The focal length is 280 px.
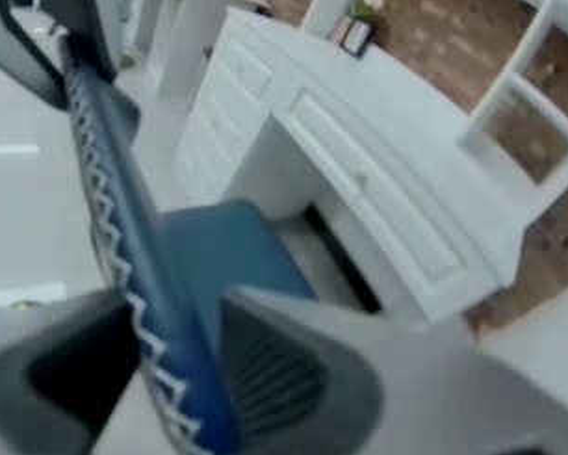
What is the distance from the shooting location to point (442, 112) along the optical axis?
0.906 meters

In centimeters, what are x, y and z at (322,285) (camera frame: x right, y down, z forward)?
(17.1, 25.5, 130.7)

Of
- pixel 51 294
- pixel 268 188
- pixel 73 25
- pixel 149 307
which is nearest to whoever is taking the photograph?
pixel 149 307

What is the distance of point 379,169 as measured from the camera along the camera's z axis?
0.551 metres

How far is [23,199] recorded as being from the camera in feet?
2.231

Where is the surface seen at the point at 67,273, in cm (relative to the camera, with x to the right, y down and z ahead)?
(-63.6, 18.2, 68.9)

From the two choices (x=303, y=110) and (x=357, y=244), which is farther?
(x=357, y=244)

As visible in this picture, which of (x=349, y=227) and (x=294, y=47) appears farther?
(x=349, y=227)

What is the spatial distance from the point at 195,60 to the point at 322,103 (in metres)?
1.142

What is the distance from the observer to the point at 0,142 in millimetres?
691

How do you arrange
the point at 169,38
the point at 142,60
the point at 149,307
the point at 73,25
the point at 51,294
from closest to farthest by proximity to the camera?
1. the point at 149,307
2. the point at 73,25
3. the point at 51,294
4. the point at 169,38
5. the point at 142,60

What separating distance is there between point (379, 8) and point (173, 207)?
1.160 meters

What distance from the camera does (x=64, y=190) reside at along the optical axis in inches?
31.28

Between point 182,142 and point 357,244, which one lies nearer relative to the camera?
point 182,142

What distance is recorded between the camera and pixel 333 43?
41.39 inches

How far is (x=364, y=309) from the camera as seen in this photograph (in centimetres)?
136.8

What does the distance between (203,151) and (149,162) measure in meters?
0.334

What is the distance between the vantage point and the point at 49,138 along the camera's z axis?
0.843 m

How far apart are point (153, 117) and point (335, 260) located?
3.978 feet

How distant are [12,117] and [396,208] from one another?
4.836 feet

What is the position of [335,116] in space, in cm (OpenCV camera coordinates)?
(12.0, -23.5, 58.9)

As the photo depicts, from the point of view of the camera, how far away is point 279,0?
127.4 cm

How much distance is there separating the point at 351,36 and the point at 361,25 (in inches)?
2.36
